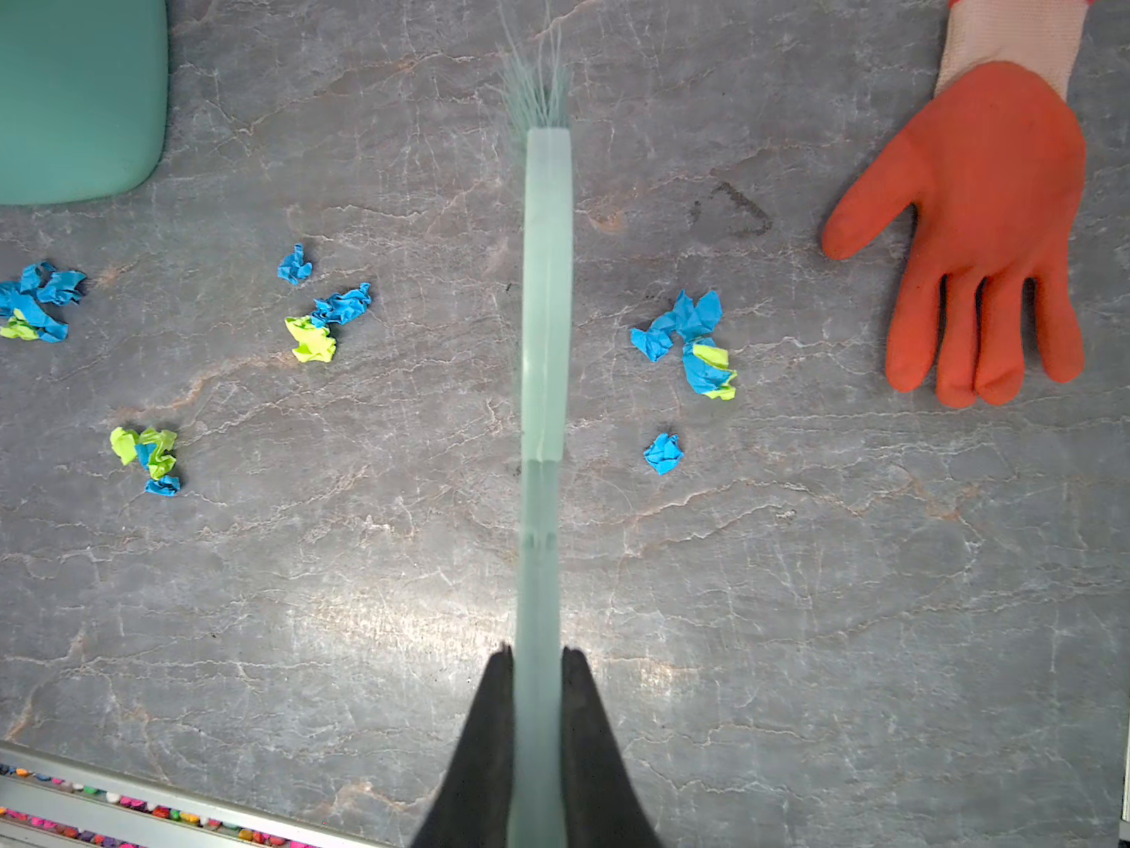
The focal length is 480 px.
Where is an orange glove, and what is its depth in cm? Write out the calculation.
Position in the image: (983, 160)
Endpoints: (952, 405), (954, 82)
Apparent size = √((954 - 952)² + (405 - 82)²) = 323 px
True size ≈ 17.2 cm
Distance = focal length · true size / apparent size = 480 · 17.2 / 323 = 25.6 cm
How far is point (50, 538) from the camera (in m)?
0.37
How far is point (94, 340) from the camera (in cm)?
36.6
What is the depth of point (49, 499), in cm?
36.7
